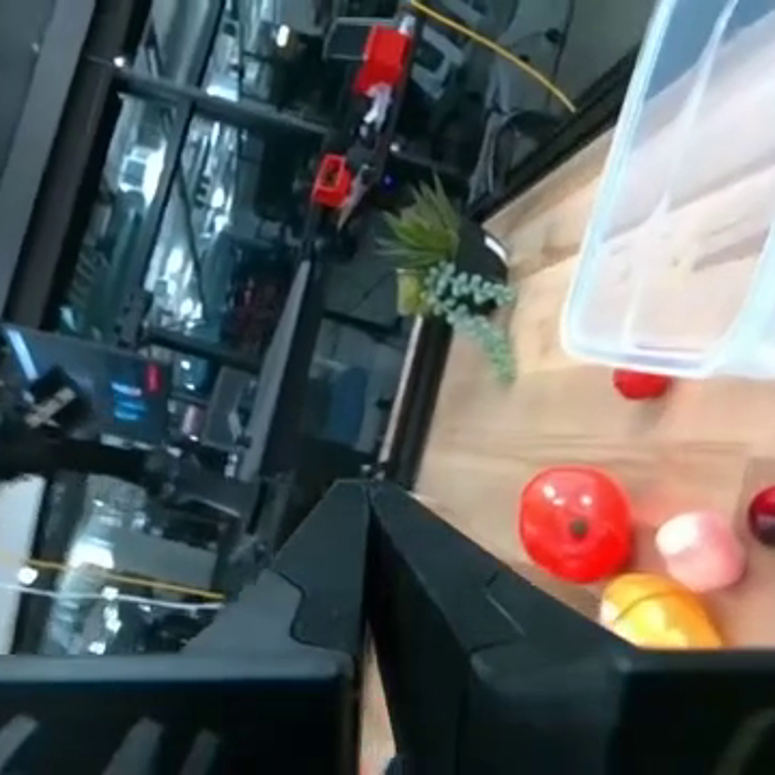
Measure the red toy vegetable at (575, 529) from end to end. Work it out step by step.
Actual size ≈ 5.8 cm
Edge pixels: (575, 468), (575, 582)
Apparent size = 582 - 468 = 114 px
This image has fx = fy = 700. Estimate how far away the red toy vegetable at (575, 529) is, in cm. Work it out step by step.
Depth = focal length · actual size / apparent size = 700 · 5.8 / 114 = 35.6 cm
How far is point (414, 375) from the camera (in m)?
0.830
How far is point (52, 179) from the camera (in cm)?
375.7
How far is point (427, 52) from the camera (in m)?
3.725
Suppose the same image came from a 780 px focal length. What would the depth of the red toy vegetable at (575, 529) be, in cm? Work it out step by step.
Depth = focal length · actual size / apparent size = 780 · 5.8 / 114 = 39.7 cm
